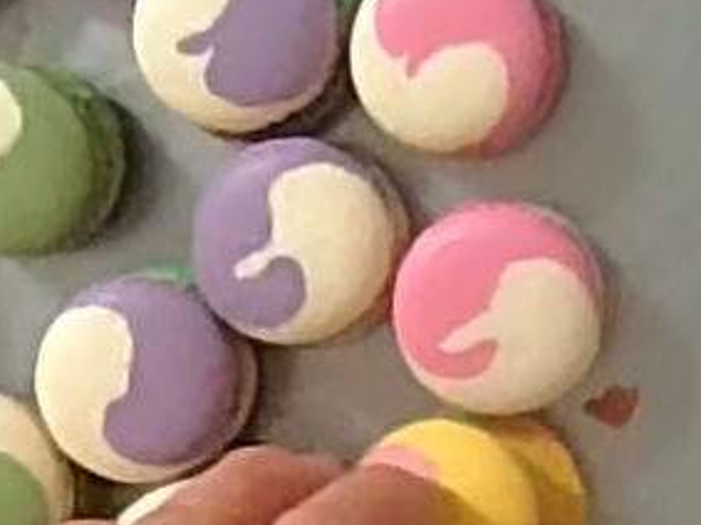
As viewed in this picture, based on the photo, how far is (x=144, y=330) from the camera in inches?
12.28

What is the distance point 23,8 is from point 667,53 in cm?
12.9

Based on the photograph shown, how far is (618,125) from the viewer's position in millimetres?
314

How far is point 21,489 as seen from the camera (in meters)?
0.32

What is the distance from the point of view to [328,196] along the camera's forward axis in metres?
0.31

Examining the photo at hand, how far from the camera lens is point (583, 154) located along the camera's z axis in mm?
316

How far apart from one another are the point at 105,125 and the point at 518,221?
82mm

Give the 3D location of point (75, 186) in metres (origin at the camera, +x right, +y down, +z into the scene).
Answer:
(-0.050, -0.014, 0.318)

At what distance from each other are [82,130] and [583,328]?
99 millimetres

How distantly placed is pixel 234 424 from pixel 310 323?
0.085 feet

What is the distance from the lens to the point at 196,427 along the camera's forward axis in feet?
1.02

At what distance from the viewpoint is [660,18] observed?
12.17 inches

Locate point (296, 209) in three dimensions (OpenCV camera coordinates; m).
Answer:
(-0.010, -0.010, 0.305)

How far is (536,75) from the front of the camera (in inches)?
11.73

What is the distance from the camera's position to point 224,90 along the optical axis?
30.7 cm

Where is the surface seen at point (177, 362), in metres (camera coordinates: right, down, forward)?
(-0.031, 0.018, 0.311)
